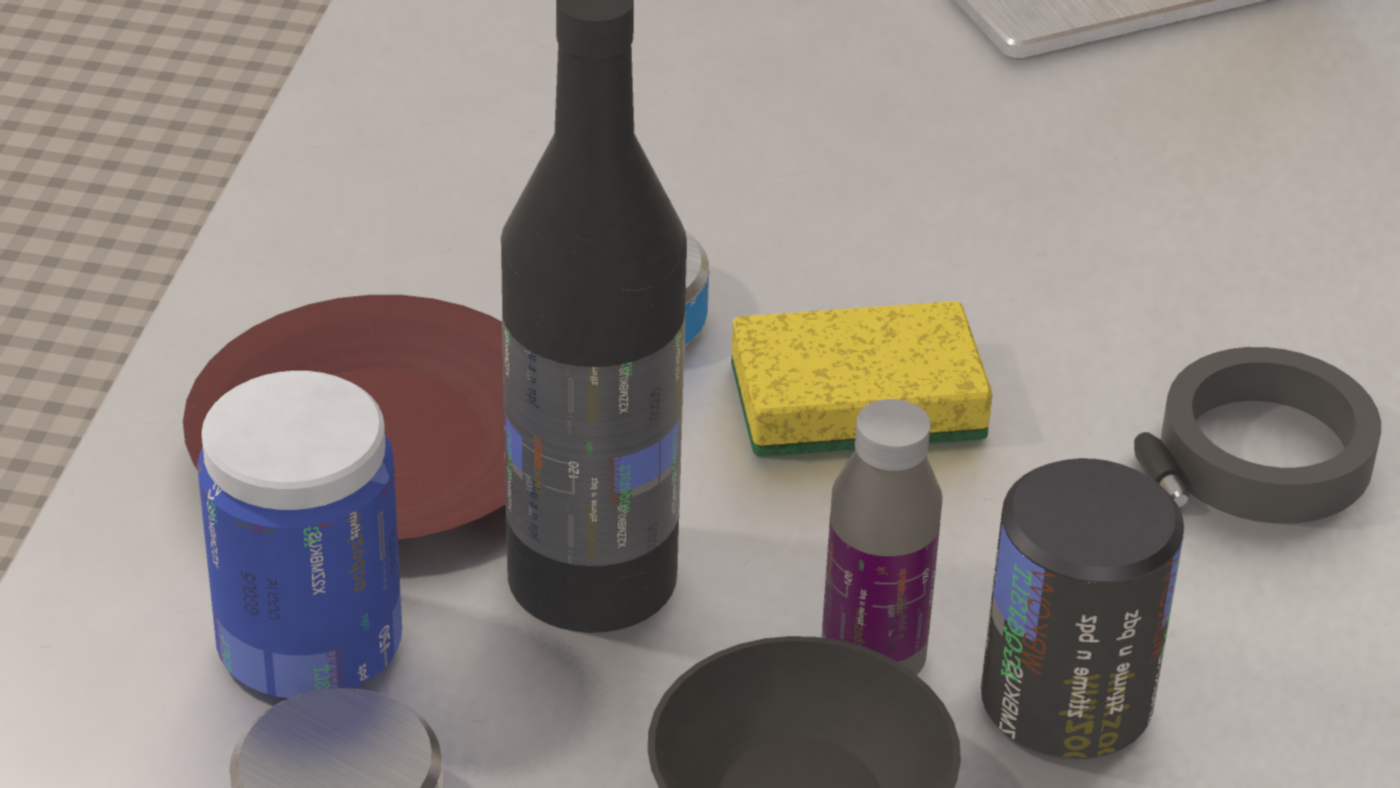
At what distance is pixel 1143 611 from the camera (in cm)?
123.8

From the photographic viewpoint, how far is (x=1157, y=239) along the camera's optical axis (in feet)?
5.160

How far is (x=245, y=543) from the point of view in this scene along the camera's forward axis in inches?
49.06

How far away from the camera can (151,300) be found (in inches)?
112.69

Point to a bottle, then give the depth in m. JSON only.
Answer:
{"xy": [884, 537], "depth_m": 1.263}

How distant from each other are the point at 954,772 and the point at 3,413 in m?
1.668

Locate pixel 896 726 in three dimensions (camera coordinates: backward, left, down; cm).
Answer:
(-127.8, -8.2, 13.8)

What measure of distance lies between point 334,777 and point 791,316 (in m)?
0.364

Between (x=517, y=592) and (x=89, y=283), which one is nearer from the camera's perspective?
(x=517, y=592)

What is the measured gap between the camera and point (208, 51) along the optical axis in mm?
3184

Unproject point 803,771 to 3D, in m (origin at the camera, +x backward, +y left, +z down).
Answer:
(-1.276, -0.043, 0.157)

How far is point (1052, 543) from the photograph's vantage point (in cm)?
123.0

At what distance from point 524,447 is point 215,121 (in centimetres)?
186.9

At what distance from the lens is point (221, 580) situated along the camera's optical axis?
1.273 m

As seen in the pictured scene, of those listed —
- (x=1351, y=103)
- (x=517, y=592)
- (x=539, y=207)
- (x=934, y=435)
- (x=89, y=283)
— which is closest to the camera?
(x=539, y=207)

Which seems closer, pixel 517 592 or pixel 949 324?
pixel 517 592

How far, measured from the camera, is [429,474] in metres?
1.413

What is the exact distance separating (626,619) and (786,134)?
0.386 meters
